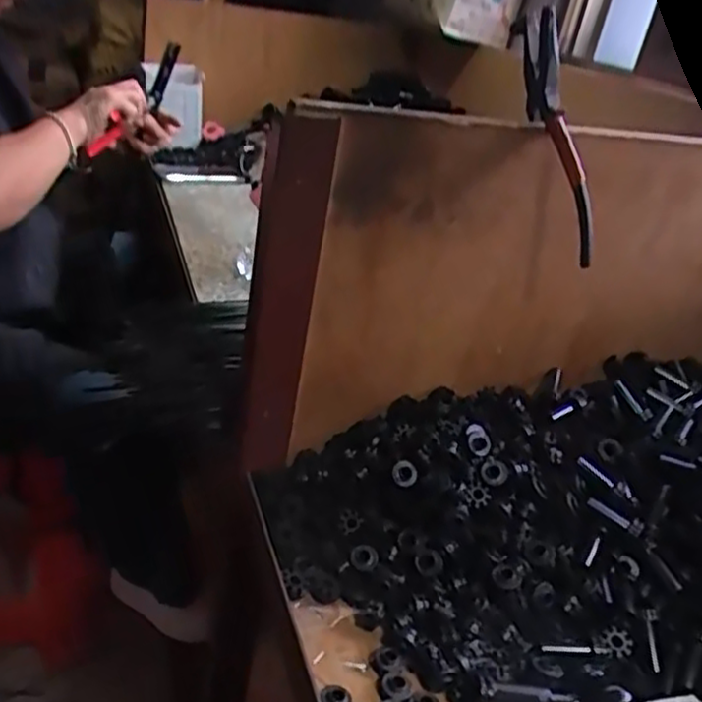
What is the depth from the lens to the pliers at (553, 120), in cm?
46.4
